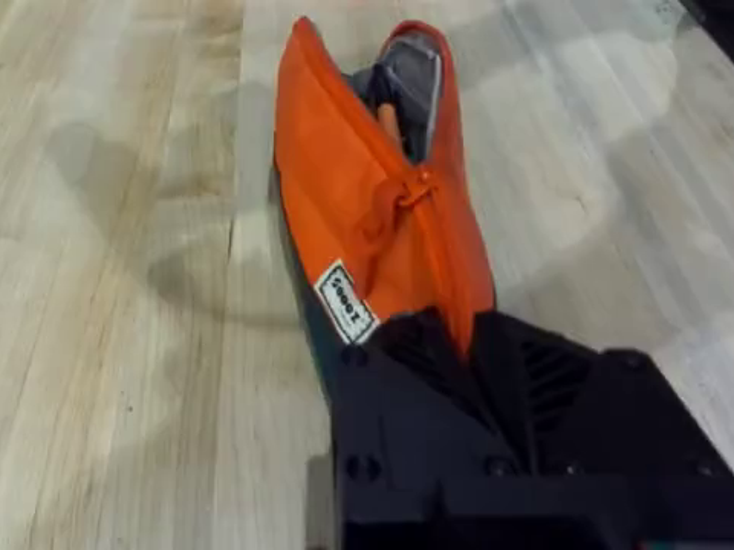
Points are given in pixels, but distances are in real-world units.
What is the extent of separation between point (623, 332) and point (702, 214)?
11.2cm

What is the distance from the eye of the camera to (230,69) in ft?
1.33

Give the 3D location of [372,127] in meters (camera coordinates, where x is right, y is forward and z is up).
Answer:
(0.002, 0.213, 0.056)

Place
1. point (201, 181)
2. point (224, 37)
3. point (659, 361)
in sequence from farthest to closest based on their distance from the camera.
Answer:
point (224, 37) → point (201, 181) → point (659, 361)

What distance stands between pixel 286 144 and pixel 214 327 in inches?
3.92

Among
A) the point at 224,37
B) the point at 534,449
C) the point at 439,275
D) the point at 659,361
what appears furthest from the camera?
the point at 224,37

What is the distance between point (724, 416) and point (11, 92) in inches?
18.42

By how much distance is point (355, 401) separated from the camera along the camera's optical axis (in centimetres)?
13.7

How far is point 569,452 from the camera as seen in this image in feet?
0.41

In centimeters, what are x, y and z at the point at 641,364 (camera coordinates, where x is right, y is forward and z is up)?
(7.1, 15.1, -2.3)

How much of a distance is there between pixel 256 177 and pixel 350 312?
156 millimetres

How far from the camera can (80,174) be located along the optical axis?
332 mm

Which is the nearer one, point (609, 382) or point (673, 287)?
point (609, 382)

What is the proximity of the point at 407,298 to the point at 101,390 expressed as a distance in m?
0.15

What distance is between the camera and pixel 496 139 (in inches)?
14.95

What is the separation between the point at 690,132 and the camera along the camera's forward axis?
0.40m

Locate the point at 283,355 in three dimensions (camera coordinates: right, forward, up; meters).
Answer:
(-0.041, 0.267, -0.039)

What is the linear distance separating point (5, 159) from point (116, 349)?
16.8 cm

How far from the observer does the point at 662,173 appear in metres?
0.37

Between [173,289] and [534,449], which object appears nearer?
[534,449]

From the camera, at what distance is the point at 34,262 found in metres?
0.29

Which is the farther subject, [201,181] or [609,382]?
[201,181]

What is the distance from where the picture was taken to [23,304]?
0.27 metres
